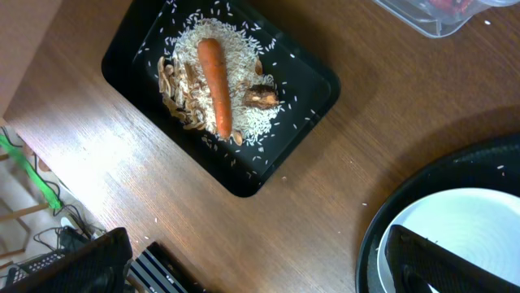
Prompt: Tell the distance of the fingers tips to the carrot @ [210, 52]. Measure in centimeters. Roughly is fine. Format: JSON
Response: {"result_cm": 27}

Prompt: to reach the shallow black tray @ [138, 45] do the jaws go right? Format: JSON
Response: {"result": false}

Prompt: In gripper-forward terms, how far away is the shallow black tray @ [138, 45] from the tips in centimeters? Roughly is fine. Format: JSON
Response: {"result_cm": 32}

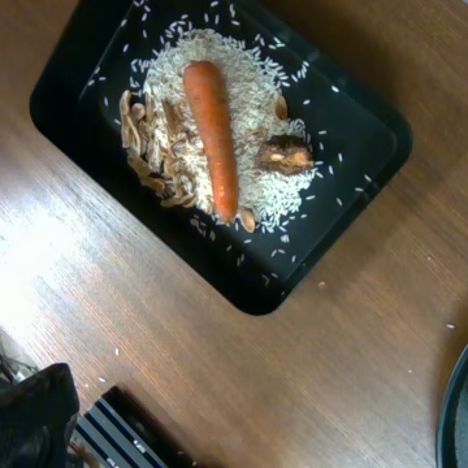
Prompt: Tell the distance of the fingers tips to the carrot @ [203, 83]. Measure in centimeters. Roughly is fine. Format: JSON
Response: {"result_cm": 27}

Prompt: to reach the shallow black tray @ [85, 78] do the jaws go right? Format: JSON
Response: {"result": false}

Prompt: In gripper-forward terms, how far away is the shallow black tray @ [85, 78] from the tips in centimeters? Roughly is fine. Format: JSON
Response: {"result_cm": 32}

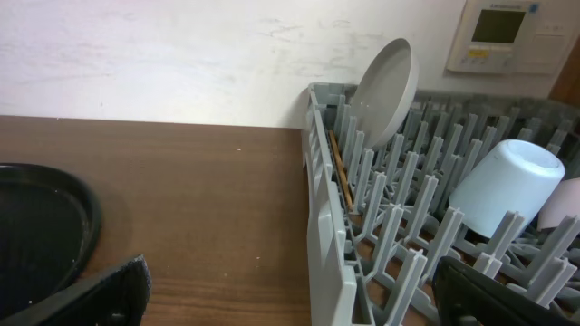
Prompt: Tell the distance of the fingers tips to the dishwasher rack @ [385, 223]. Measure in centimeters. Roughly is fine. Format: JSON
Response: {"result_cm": 19}

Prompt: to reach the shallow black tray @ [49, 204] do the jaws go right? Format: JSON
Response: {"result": false}

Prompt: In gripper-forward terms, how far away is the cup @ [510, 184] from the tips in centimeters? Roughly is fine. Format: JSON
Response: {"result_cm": 17}

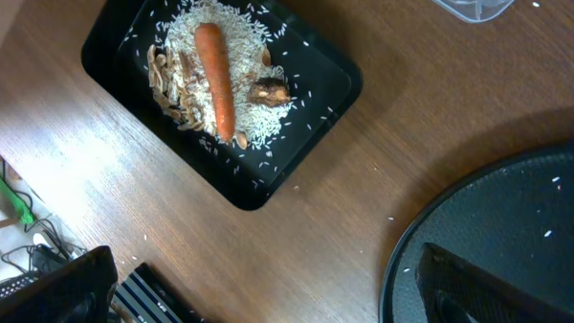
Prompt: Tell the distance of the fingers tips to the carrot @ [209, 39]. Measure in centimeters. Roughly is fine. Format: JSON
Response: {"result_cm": 27}

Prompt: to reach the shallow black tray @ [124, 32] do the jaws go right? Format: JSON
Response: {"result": false}

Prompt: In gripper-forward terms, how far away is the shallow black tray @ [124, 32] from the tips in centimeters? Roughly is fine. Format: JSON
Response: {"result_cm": 32}

